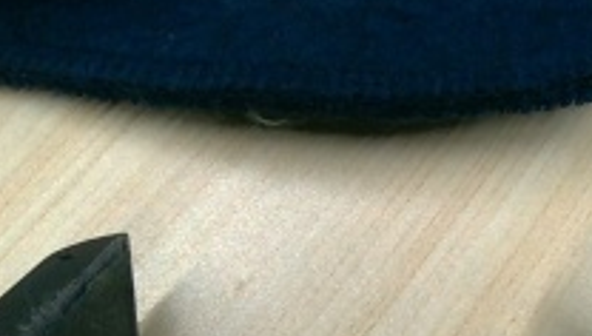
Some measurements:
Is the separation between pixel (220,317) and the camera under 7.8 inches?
Yes.
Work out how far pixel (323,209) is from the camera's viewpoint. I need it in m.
Roughly 0.11 metres.
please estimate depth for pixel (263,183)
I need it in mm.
Roughly 117 millimetres.
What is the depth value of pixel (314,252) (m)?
Roughly 0.11 metres.
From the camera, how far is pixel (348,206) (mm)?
Roughly 114 millimetres.
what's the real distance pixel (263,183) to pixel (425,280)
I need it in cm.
Roughly 3 centimetres.
